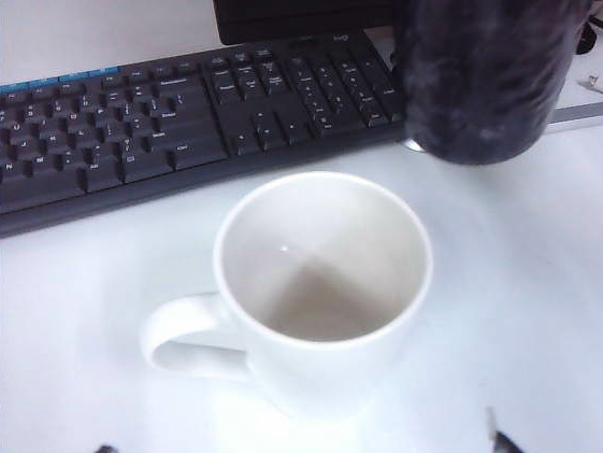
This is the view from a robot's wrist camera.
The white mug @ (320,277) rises 122 millimetres from the tabletop.
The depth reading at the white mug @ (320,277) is 266 millimetres.
